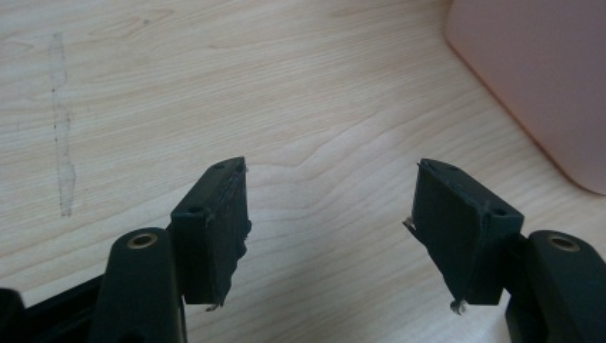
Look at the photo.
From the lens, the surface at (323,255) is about 147 mm away.
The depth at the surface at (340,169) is 169 mm.
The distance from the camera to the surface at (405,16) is 226 mm.
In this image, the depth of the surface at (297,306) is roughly 137 mm.
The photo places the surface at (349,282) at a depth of 141 mm.
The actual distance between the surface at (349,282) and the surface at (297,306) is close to 26 mm.
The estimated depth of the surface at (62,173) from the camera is 171 mm.
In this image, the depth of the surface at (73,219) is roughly 158 mm.
